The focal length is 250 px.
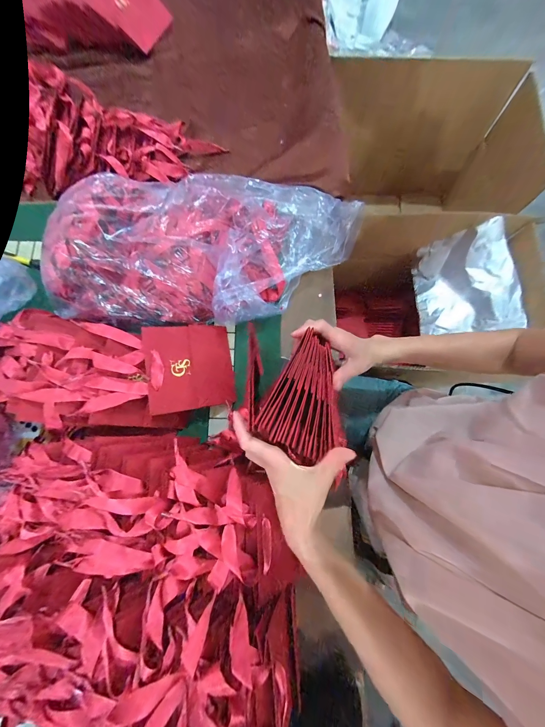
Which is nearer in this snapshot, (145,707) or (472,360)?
(145,707)

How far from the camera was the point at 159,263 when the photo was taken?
39.0 cm

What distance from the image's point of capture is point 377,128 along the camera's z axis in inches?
38.43

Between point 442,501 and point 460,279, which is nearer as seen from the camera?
point 442,501

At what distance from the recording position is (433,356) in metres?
0.384

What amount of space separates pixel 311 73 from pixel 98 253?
92.7cm

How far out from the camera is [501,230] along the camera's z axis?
0.610 m

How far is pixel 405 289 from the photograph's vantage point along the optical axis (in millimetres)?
785

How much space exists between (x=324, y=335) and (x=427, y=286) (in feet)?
1.859

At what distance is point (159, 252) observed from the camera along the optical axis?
0.386 meters

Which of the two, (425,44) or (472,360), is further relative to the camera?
(425,44)

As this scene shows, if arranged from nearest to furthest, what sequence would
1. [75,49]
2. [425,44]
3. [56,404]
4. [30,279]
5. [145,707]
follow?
[145,707] → [56,404] → [30,279] → [75,49] → [425,44]

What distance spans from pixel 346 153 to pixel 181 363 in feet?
4.159

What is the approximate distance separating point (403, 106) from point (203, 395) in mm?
1189

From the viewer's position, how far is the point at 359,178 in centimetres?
124.0

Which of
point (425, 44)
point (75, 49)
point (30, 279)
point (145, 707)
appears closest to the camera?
point (145, 707)

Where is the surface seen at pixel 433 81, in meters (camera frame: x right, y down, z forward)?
(0.491, -0.860, 0.769)

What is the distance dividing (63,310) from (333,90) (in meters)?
1.066

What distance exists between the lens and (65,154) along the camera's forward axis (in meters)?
0.451

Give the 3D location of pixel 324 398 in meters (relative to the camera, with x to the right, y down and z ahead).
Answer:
(0.065, 0.043, 0.314)

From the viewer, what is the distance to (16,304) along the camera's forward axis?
1.428 feet

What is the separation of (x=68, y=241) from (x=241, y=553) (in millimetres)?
478

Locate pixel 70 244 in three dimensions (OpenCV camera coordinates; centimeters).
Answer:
(-28.4, -16.6, 35.3)
